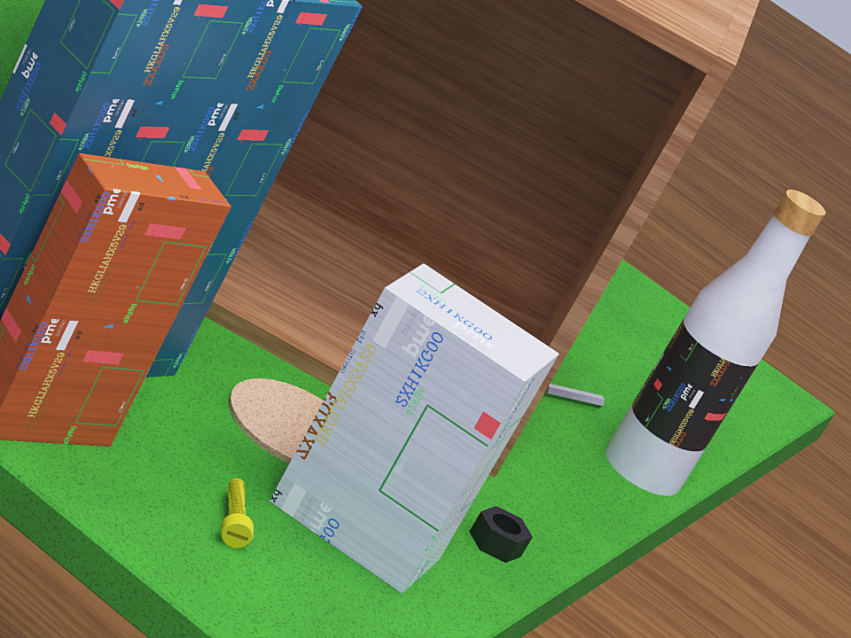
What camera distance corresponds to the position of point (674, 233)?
472.0 cm

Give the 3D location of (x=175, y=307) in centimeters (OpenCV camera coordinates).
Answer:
(-14.4, -0.7, 151.3)

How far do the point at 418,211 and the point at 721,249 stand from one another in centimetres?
289.6

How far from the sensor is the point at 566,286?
1.915 m

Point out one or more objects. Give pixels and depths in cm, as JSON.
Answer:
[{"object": "bolt", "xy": [237, 518], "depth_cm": 152.1}, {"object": "bottle", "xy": [711, 356], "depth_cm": 179.0}]

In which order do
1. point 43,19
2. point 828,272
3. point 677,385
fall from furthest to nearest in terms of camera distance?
1. point 828,272
2. point 677,385
3. point 43,19

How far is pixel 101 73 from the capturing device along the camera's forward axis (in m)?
1.438

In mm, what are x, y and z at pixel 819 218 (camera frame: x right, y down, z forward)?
(264, -67, 1762)

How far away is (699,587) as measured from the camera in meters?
3.635

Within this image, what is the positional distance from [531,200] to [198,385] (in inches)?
13.41

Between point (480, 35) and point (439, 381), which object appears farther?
point (480, 35)

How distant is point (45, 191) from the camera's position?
57.91 inches

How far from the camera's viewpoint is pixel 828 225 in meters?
5.140

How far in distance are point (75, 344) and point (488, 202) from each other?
48.9 centimetres

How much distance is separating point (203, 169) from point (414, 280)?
0.140 m

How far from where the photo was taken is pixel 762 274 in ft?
5.828

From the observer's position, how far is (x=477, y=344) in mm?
1515
